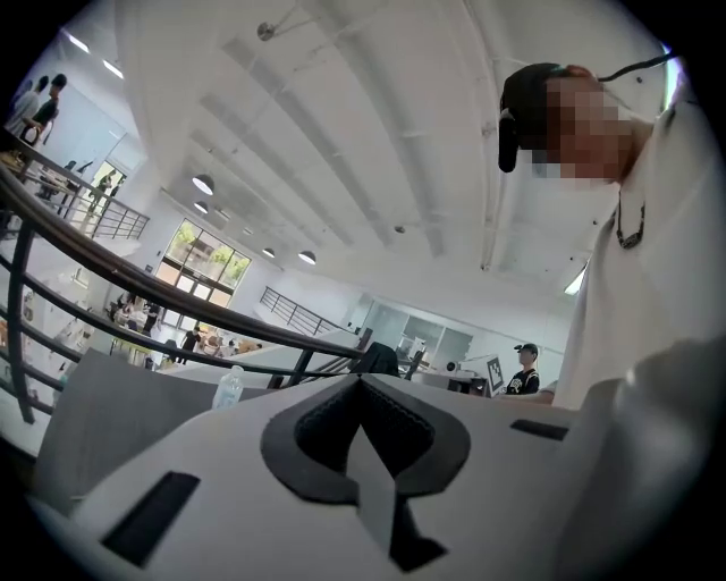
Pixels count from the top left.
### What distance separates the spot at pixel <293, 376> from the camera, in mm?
roughly 912 millimeters

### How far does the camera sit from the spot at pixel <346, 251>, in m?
roughly 5.679 meters

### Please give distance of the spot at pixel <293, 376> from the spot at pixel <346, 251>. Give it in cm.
roughly 509.3 centimeters

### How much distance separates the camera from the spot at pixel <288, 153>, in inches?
roughly 114.4 inches

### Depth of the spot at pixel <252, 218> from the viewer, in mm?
roughly 5304 millimeters

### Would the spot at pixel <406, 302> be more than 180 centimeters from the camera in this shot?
yes

